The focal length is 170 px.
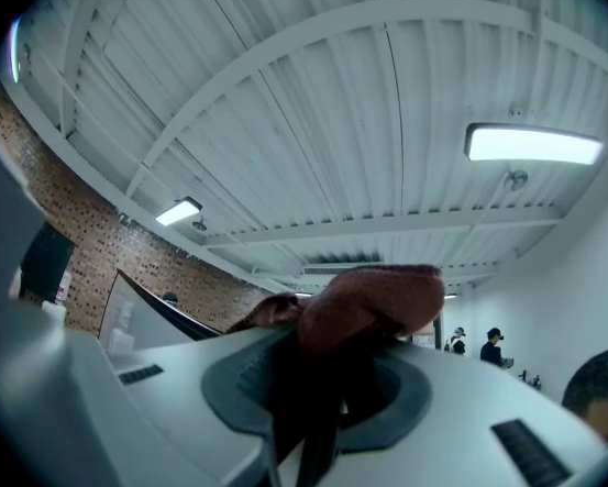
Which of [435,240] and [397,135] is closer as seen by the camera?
[397,135]

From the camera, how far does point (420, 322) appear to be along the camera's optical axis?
73 mm

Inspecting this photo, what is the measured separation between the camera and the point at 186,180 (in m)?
1.778

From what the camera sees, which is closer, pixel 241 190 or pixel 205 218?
pixel 241 190

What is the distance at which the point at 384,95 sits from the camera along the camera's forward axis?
2.398ft

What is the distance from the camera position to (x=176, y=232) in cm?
275.9

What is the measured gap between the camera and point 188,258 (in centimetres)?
296.0

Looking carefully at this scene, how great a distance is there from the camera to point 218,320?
338.3 centimetres

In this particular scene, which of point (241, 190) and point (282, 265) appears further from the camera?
point (282, 265)

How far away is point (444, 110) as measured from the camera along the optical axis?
0.665 m

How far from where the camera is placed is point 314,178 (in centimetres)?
147.1

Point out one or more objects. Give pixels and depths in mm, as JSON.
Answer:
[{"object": "cloth", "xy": [367, 302], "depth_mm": 75}]

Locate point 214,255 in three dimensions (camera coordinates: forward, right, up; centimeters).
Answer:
(351.4, -198.8, -27.4)

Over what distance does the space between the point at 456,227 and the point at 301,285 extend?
15.315 ft

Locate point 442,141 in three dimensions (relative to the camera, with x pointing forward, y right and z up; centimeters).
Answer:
(84.7, 98.9, 74.4)

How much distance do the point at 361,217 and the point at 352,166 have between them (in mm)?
714

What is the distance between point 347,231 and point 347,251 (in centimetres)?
87.1

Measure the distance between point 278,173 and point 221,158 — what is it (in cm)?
58.6
